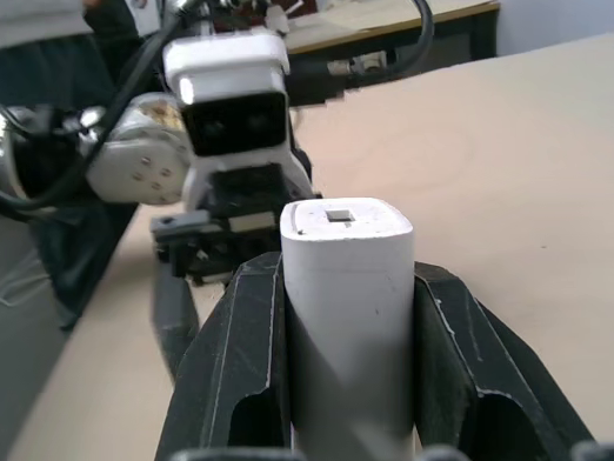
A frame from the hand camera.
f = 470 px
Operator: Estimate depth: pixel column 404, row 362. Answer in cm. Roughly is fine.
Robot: 8 cm
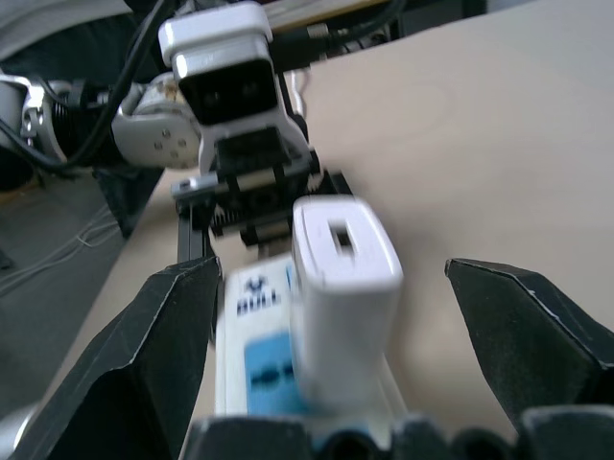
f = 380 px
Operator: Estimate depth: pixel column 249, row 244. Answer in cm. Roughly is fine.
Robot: 23 cm
